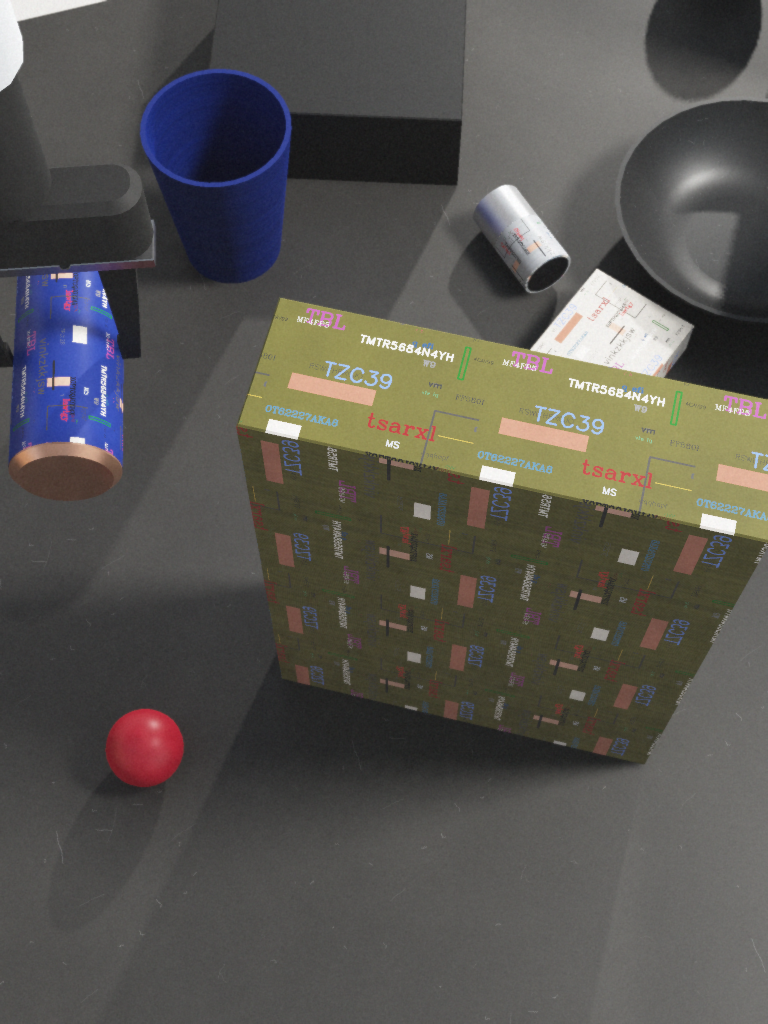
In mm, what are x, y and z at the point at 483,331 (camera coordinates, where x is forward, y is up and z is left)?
(893, 110, -61)

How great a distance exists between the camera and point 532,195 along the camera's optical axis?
36.95 inches

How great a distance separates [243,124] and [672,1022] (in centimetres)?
55.3

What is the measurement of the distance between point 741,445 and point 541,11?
56.8cm

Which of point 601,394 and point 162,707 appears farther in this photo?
point 162,707

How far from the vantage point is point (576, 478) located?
1.750 feet

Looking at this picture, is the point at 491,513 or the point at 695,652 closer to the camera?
the point at 491,513

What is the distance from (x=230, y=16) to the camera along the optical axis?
0.92 metres

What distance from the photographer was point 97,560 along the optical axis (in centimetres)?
82.5

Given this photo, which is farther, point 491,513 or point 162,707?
point 162,707

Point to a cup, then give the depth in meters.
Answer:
(215,148), 0.887 meters

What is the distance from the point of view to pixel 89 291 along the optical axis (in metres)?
0.71

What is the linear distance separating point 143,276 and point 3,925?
0.40 metres

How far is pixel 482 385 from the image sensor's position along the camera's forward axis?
1.807 ft

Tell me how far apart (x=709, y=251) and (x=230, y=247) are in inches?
11.75

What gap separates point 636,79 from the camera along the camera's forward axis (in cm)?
98.1

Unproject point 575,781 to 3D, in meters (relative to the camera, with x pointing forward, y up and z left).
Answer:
(0.769, -0.142, -0.101)

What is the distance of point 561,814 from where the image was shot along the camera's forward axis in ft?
2.50
